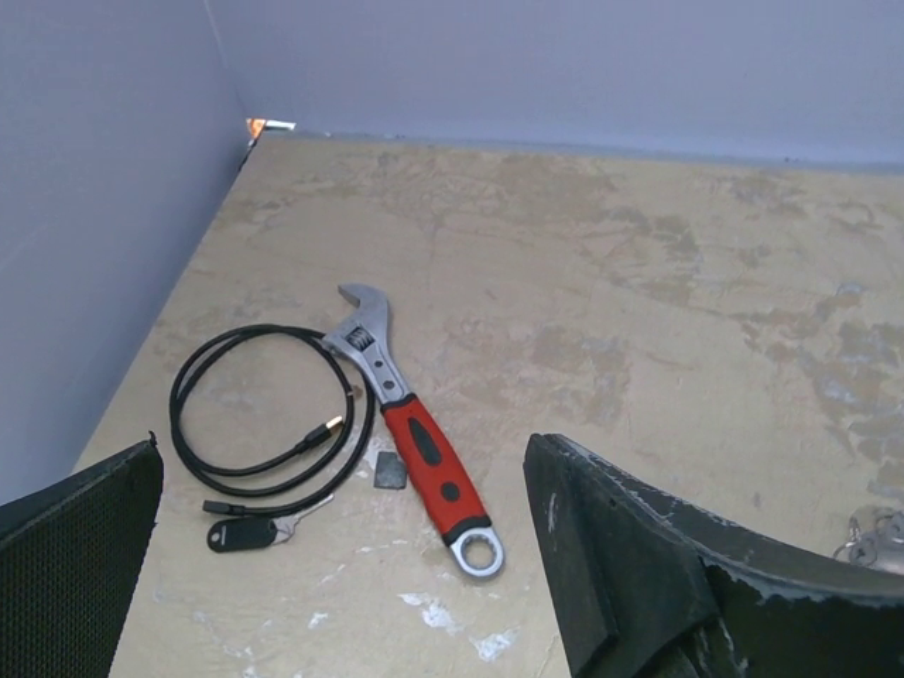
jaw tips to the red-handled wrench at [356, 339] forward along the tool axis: 24.1 cm
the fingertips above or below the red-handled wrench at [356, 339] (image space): below
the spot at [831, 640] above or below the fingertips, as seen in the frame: below
